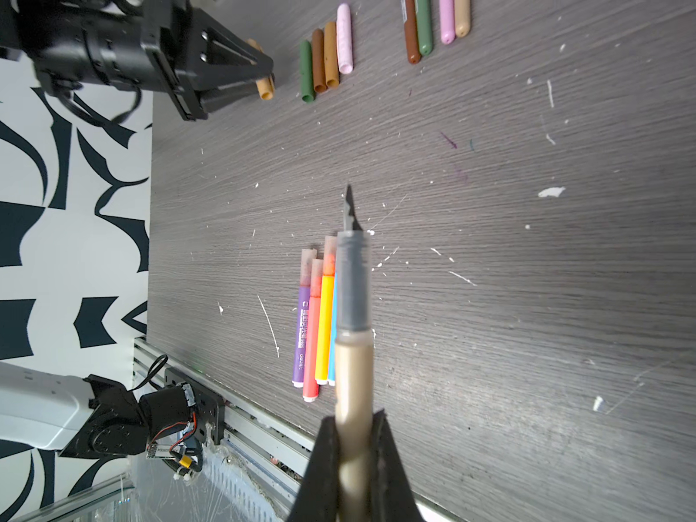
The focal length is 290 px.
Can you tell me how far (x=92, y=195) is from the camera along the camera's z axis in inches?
24.83

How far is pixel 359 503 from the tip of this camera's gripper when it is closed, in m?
0.019

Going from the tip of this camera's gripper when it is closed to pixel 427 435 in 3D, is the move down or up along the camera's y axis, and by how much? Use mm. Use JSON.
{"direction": "down", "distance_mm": 73}

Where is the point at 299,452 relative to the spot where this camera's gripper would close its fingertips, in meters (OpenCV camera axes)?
(-0.052, 0.141, 0.219)

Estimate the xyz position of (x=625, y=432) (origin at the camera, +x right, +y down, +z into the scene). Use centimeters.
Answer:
(14.7, 8.5, 15.0)

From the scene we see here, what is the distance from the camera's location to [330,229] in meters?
0.294

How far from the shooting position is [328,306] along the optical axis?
0.275 m

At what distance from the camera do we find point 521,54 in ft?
0.618

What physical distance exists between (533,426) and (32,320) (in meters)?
0.811

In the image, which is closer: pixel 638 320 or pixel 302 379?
pixel 638 320

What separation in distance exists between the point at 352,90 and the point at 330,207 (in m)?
0.106

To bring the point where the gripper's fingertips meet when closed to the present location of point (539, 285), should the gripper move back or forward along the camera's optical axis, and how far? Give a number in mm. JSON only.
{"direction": "forward", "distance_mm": 83}

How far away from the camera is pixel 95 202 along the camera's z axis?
0.632m

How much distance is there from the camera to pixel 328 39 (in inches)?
11.32

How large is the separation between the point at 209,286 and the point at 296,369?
235 millimetres

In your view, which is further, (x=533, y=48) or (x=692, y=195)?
(x=533, y=48)

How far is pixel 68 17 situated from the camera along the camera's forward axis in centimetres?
26.2

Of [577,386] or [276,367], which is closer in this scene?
[577,386]

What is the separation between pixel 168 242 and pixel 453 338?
56.7 cm

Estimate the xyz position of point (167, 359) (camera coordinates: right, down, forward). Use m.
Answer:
(-0.338, 0.173, 0.555)

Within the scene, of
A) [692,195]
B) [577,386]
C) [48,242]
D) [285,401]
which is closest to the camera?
[692,195]

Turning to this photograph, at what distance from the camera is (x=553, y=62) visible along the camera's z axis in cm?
17.7

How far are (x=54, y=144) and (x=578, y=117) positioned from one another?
0.837 meters

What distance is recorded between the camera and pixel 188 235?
0.513m

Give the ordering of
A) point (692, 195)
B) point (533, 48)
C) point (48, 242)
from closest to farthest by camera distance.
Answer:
1. point (692, 195)
2. point (533, 48)
3. point (48, 242)

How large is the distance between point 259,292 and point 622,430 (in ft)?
1.119

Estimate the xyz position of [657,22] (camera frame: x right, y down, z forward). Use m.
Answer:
(0.160, -0.116, 0.148)
